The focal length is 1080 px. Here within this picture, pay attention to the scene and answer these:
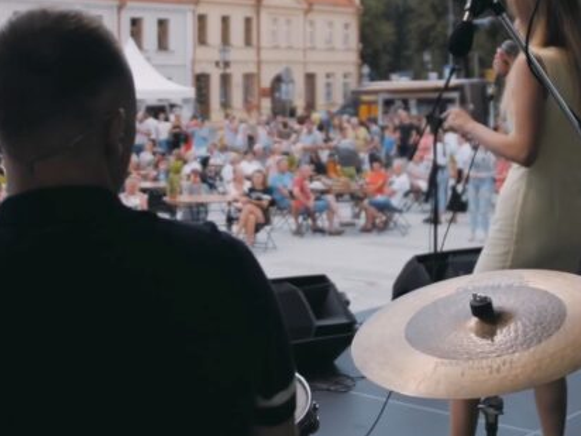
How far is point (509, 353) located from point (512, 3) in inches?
53.8

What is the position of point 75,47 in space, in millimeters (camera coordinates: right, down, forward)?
(-256, -203, 1267)

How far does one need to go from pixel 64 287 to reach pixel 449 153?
49.2 feet

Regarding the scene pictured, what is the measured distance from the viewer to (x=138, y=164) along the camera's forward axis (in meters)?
16.0

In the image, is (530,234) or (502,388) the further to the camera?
(530,234)

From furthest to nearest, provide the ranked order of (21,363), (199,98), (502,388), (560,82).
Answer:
(199,98) → (560,82) → (502,388) → (21,363)

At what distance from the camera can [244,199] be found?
12813 mm

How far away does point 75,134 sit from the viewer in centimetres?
127

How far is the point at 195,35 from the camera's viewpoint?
33.7 metres

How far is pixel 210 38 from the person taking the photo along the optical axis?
36.4 meters

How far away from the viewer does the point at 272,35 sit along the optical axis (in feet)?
130

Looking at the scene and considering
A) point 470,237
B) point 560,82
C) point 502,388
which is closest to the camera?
point 502,388

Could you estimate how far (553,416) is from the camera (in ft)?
11.3

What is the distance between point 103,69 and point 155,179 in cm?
1446

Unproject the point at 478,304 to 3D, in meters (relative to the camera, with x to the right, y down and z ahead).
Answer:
(0.43, 0.20, 2.51)

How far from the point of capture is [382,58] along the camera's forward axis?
5374cm

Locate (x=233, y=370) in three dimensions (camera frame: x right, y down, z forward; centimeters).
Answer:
(-7, 19, 132)

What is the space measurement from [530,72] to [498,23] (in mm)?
252

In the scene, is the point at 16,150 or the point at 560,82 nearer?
the point at 16,150

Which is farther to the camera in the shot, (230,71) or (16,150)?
(230,71)

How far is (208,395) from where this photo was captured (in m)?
1.30

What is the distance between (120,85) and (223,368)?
0.37 metres

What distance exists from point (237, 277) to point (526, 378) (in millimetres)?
1238
